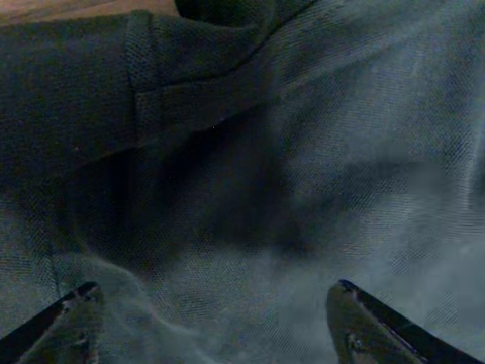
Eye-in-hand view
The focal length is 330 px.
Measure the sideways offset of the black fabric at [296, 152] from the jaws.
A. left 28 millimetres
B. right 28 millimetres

B. right 28 millimetres

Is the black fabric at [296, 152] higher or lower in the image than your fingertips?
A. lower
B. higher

B. higher

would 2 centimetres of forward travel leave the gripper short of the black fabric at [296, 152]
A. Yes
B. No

A. Yes

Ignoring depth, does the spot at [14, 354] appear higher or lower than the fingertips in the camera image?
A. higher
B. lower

B. lower

